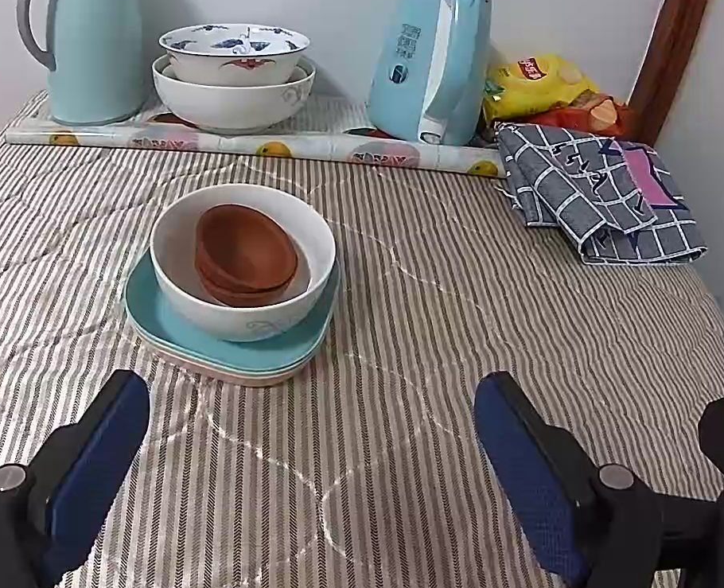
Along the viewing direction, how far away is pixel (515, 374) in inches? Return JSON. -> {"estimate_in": 14.6}
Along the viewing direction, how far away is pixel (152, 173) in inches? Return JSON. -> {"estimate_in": 18.1}
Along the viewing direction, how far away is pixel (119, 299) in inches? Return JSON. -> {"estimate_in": 13.6}
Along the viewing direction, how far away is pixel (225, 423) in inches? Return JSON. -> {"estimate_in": 11.6}
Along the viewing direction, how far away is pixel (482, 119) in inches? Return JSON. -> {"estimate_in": 24.4}
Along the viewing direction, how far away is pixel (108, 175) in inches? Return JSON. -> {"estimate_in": 17.6}
